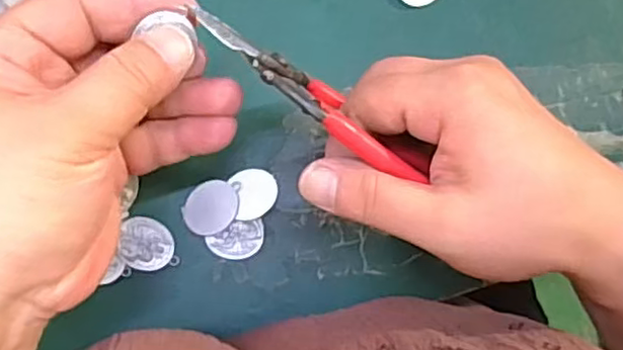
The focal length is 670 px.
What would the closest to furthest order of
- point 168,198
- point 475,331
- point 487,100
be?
point 487,100
point 475,331
point 168,198

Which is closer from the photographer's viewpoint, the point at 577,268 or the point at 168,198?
the point at 577,268

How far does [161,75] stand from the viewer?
0.22 m

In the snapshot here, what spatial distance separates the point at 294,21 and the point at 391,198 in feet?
0.40

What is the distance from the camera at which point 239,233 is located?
0.29 m

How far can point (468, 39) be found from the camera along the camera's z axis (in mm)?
316

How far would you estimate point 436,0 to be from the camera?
0.32 metres

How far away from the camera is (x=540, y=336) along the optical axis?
23.4cm

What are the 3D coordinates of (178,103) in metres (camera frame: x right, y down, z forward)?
(-0.047, -0.025, 0.240)

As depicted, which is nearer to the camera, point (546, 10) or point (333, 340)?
point (333, 340)

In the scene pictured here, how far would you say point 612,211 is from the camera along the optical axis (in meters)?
0.22

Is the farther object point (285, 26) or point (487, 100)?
point (285, 26)

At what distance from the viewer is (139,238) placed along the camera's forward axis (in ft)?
0.95

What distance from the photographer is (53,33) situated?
215 millimetres

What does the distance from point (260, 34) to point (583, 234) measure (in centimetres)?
16.7

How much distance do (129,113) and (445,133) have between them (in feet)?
0.34

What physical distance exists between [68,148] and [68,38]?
48 millimetres

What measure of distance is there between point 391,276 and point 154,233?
10.5 cm

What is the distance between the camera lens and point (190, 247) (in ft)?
0.96

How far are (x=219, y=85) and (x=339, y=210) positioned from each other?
0.06 meters

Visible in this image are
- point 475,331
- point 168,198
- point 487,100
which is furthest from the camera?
point 168,198

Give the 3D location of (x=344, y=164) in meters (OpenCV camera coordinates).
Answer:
(0.012, -0.004, 0.234)

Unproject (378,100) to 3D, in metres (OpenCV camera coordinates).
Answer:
(0.024, -0.026, 0.238)
